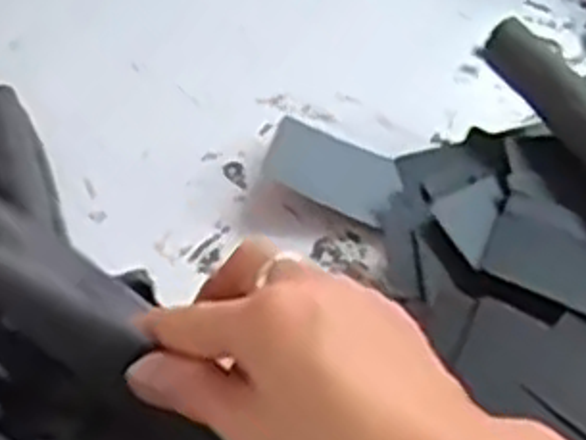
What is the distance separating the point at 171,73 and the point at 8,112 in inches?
3.64

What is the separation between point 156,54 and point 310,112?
0.295 feet

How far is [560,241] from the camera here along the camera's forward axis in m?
0.499

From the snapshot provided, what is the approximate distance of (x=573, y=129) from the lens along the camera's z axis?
0.516 metres

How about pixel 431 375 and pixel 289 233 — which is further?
pixel 289 233

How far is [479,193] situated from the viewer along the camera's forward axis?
52.4cm

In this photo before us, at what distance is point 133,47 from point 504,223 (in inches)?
8.85

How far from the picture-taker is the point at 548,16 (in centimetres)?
62.8

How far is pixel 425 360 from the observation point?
37.6 centimetres

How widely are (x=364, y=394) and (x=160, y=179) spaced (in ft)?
0.776

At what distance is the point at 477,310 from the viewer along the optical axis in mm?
493

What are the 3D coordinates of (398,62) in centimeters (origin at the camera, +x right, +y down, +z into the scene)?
(5.8, -8.7, 60.6)

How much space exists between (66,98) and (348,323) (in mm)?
276

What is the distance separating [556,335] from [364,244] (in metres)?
0.100

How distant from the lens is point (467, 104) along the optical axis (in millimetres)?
586

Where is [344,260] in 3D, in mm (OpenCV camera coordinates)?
(25, 19, 530)

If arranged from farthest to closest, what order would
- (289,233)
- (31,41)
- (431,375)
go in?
(31,41) → (289,233) → (431,375)

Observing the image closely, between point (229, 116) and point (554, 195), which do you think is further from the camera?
point (229, 116)

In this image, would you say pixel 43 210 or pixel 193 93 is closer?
pixel 43 210

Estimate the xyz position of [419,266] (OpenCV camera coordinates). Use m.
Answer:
(0.058, 0.021, 0.506)

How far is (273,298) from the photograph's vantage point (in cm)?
36.1

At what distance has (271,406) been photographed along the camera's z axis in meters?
0.354

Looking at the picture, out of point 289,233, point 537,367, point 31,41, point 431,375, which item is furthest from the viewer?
point 31,41
